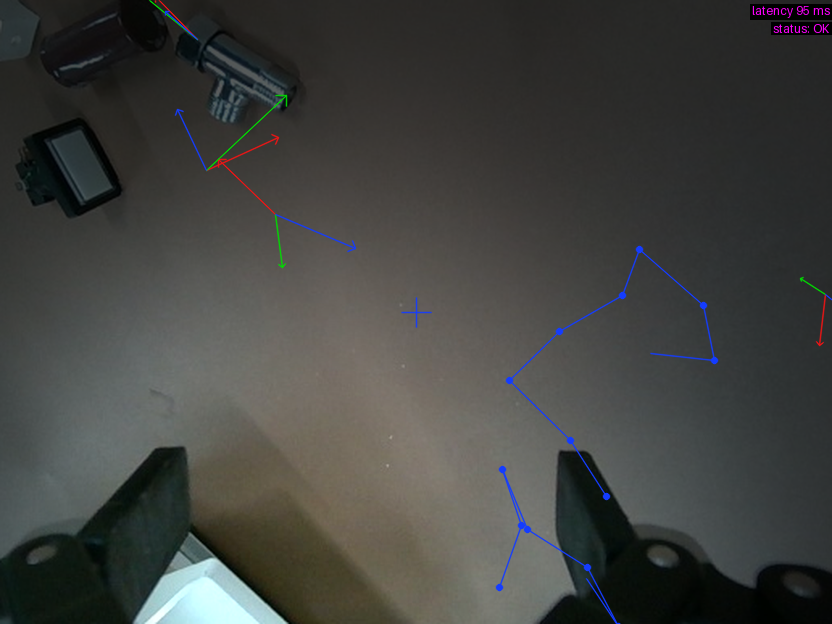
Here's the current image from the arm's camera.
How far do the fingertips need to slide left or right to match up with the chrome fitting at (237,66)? left by 0.073 m
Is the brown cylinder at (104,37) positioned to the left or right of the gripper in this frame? left
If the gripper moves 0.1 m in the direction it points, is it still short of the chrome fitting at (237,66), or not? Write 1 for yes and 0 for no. 1
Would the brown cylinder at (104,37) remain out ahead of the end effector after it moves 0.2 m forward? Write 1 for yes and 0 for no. 0
